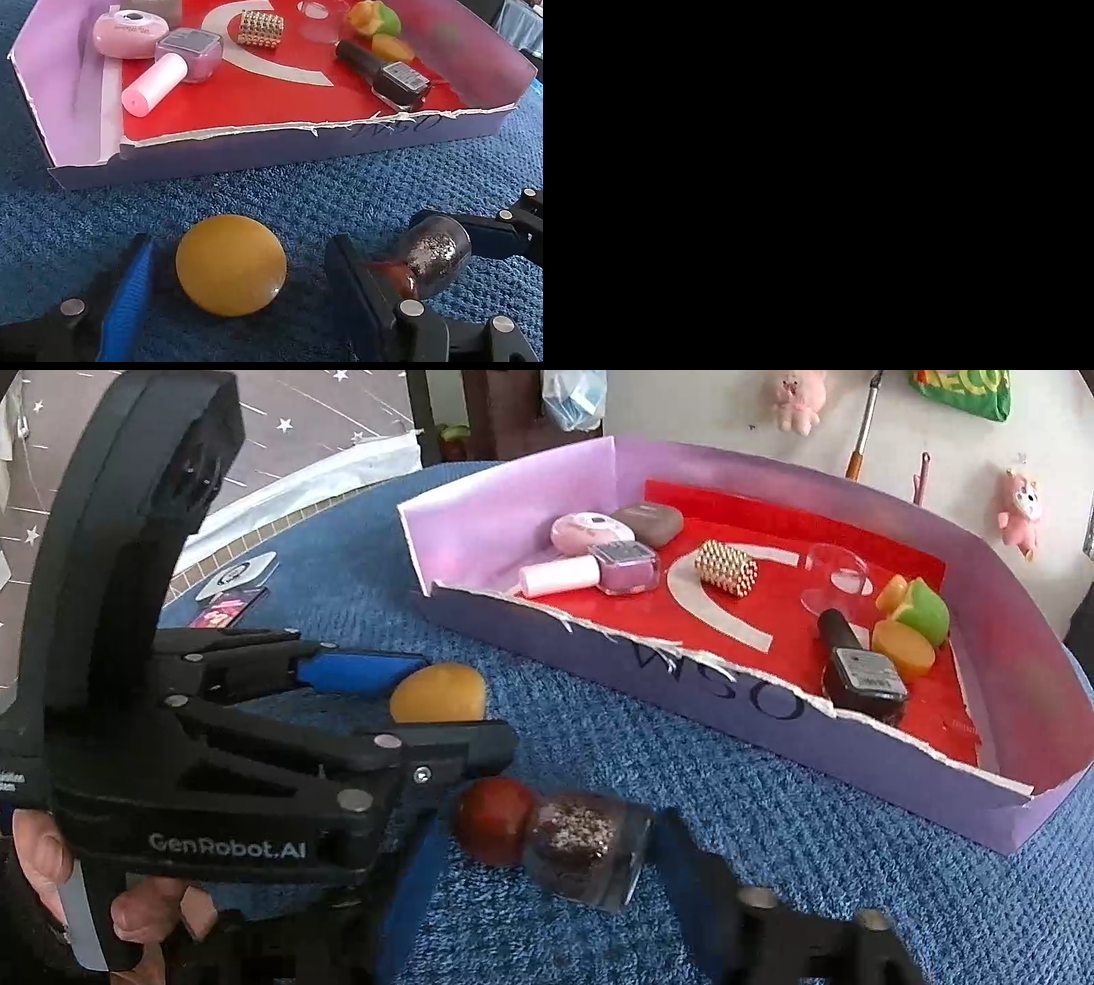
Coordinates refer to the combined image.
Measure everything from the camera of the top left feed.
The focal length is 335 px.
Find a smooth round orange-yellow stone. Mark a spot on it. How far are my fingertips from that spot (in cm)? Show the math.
Where the fingertips would meet: pixel (239, 243), depth: about 13.1 cm
Smooth round orange-yellow stone: pixel (230, 264), depth: about 10.3 cm
Forward = object depth - fingertip depth = 10.3 - 13.1 = -2.8 cm
Right of the fingertips: about -0.3 cm
Down from the fingertips: about 0.0 cm
Distance = sqrt(forward^2 + right^2 + down^2) = sqrt((-2.8)^2 + (-0.3)^2 + 0.0^2) = 2.8 cm
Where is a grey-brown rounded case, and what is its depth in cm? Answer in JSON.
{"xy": [150, 2], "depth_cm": 22.7}
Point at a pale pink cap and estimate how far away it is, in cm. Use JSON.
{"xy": [172, 64], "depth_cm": 17.5}
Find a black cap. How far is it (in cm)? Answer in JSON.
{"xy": [383, 76], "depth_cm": 20.5}
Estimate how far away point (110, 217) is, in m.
0.130
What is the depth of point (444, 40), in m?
0.256
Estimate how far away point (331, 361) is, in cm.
10.2
